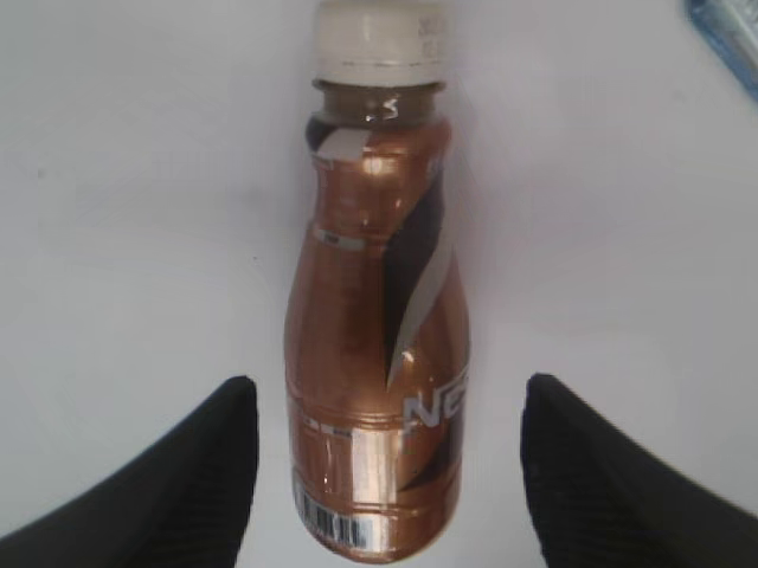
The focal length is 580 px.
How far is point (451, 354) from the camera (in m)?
0.159
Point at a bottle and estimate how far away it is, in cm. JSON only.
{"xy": [377, 314], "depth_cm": 14.8}
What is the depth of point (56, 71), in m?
0.181
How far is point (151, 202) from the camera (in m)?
0.198
